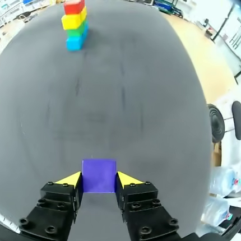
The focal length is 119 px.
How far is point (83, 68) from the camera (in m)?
0.217
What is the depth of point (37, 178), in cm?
16.9
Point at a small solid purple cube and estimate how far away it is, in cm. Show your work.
Location: (98, 173)
Opposite edges: (82, 175), (115, 175)
Size in the image = 115 − 82 = 33 px
True size ≈ 2.8 cm
Depth = focal length × true size ÷ size in the image = 119 × 2.8 ÷ 33 = 10.1 cm
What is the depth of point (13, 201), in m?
0.156
